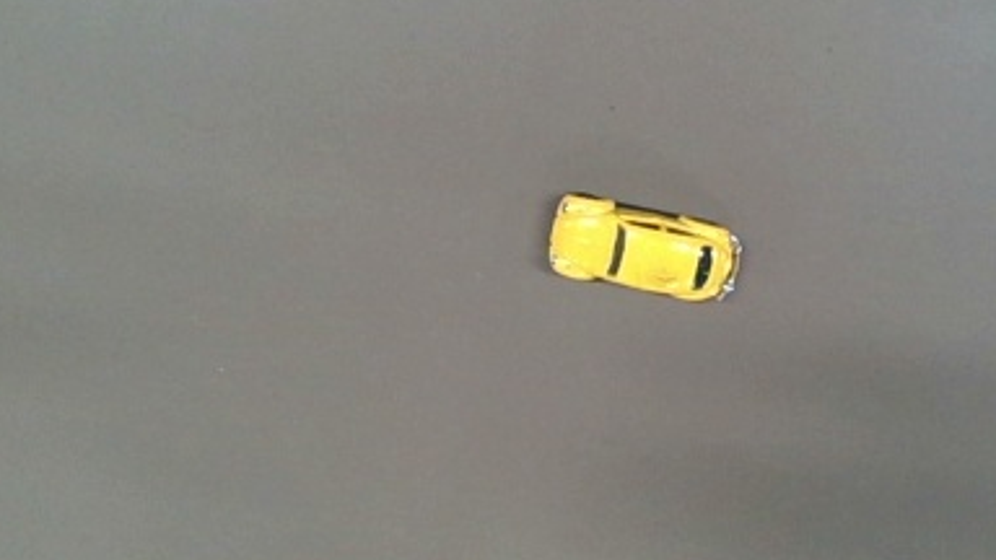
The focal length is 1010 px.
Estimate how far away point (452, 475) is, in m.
0.626
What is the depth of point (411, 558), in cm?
63.7
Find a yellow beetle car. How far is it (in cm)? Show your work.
Position in the image: (644, 247)
Edge pixels: (551, 232), (737, 267)
Size in the image = √((737 − 551)² + (267 − 232)²) = 189 px
Actual size ≈ 10.8 cm
Distance = focal length × actual size ÷ size in the image = 1010 × 10.8 ÷ 189 = 57.7 cm
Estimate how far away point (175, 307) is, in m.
0.606
